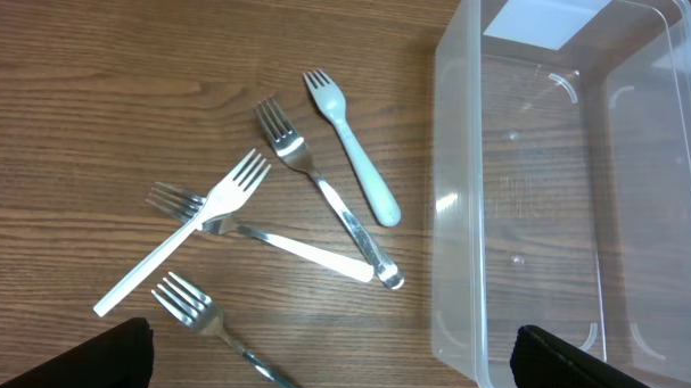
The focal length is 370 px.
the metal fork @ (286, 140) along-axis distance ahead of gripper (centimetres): 24
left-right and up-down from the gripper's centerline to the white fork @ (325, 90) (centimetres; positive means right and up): [-1, 2]
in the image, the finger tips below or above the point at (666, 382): above
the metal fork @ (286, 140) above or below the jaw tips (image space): above
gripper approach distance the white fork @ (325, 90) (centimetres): 27
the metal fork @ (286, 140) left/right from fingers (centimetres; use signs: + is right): -4
